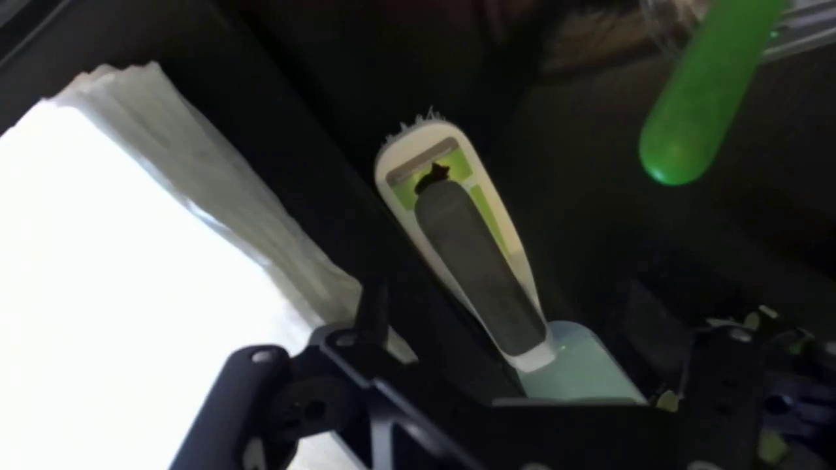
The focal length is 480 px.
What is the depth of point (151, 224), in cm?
11.7
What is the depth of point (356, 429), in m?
0.12
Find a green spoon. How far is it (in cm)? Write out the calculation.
Pixel: (709, 98)
Edge pixels: (675, 68), (741, 101)
Size in pixels = √((741 - 675)² + (101 - 68)²) = 74 px
Actual size ≈ 1.9 cm
Distance = focal length · actual size / size in pixels = 480 · 1.9 / 74 = 12.3 cm
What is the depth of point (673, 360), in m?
0.13
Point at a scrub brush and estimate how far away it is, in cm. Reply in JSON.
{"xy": [471, 254], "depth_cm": 17.1}
